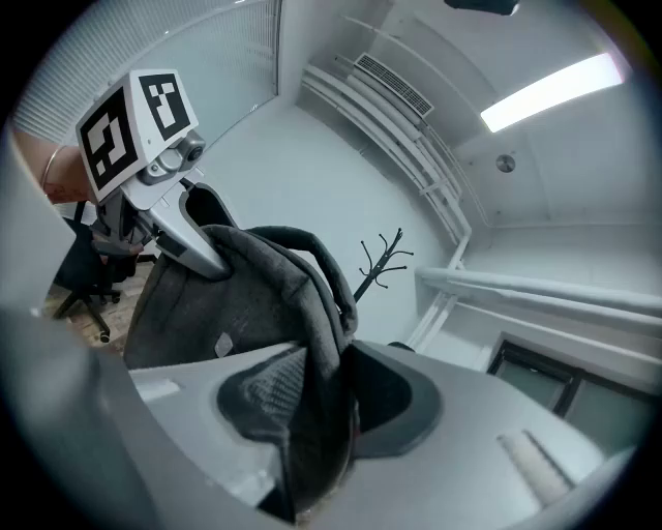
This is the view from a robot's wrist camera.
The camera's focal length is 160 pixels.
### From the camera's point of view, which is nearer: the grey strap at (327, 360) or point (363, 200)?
The grey strap at (327, 360).

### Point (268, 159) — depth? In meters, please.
1.488 meters.

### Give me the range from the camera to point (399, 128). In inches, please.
49.7 inches.

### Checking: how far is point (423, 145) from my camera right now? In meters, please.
1.340 meters.

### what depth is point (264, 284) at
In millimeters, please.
123 millimeters.

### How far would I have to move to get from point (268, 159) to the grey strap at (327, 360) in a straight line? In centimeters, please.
199.6 centimeters.

